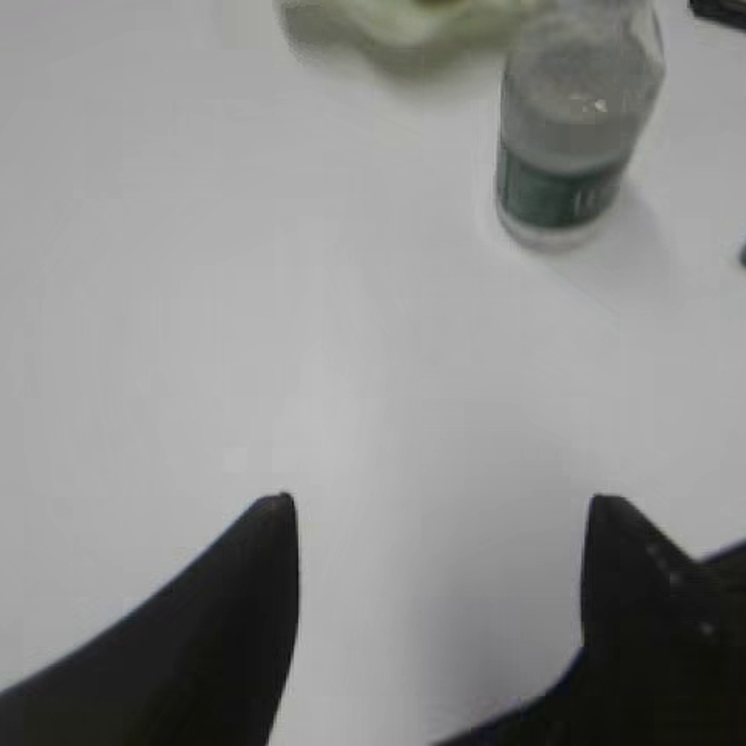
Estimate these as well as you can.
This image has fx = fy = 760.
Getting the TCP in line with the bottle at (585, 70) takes 52 mm to the right and 66 mm up.
